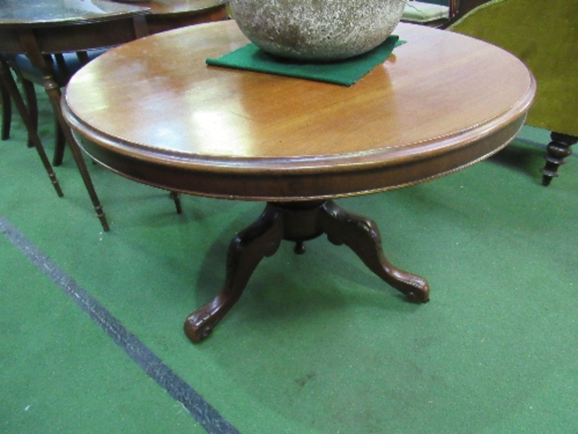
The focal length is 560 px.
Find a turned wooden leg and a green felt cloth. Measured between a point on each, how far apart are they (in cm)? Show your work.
Turned wooden leg: at (75, 149), depth ≈ 192.5 cm
Green felt cloth: at (307, 69), depth ≈ 126.4 cm
Gap across the image ≈ 78.8 cm
Depth gap = 192.5 − 126.4 = 66.1 cm
Total distance = √(gap across the image² + depth gap²) = √(78.8² + 66.1²) = 102.9 cm
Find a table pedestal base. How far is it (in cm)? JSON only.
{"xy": [299, 231], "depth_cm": 167.6}
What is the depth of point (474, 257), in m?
1.872
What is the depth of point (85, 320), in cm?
170.3
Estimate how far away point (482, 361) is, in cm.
152.7
